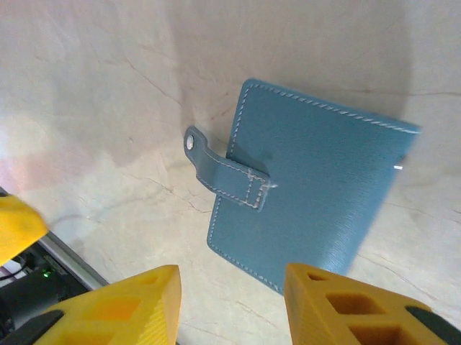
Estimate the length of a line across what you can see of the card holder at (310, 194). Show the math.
Physical span: about 12.2 cm
Edge pixels: (190, 125), (372, 222)
Apparent span = sqrt((372 - 190)^2 + (222 - 125)^2) = 206 px
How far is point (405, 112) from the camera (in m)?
0.122
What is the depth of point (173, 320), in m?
0.084
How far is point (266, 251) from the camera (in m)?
0.155
